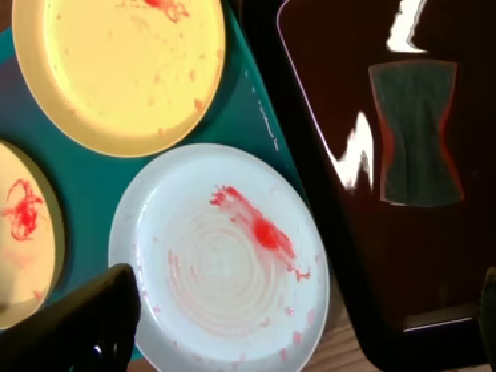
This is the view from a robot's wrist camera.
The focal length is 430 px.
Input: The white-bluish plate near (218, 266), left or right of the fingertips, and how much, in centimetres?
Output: 7 left
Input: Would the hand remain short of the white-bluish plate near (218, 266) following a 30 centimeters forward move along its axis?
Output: No.
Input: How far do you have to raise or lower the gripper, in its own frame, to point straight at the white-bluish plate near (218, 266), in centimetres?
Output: 16 down
